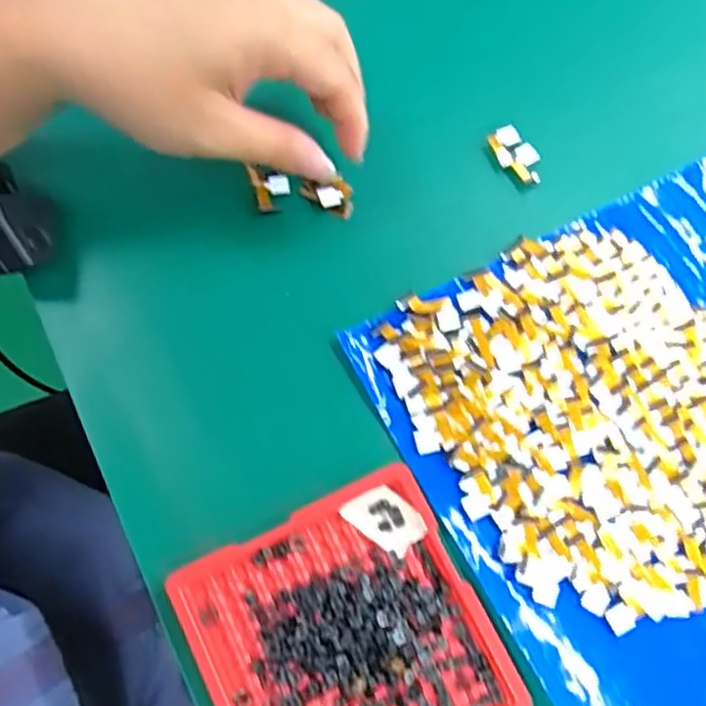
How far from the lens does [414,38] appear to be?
374 millimetres

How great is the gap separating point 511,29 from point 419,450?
0.228m

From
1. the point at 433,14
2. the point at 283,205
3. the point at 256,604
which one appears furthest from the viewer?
the point at 433,14

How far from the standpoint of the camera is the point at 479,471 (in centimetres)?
27.9

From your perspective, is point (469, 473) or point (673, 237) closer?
point (469, 473)

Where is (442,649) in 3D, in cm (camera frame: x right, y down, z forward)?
(3.3, 11.0, 25.5)

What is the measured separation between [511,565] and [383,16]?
285 millimetres

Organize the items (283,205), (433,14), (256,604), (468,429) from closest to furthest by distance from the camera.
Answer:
1. (256,604)
2. (468,429)
3. (283,205)
4. (433,14)

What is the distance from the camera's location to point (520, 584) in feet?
0.867

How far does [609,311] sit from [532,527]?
0.333 feet

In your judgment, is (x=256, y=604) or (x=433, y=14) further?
(x=433, y=14)

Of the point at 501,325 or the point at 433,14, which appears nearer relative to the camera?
the point at 501,325

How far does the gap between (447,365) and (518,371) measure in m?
0.031

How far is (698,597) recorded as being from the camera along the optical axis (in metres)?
0.266

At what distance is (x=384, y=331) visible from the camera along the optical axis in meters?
0.297

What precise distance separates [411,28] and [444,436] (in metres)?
0.224

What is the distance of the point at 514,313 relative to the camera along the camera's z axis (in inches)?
11.99

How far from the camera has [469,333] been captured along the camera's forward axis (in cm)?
30.0

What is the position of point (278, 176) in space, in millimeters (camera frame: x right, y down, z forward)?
(-34, -79, 320)

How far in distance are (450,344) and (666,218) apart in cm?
12.3

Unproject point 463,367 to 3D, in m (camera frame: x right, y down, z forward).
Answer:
(0.046, 0.007, 0.293)

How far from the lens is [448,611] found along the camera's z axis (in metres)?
0.261

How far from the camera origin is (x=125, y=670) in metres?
0.328
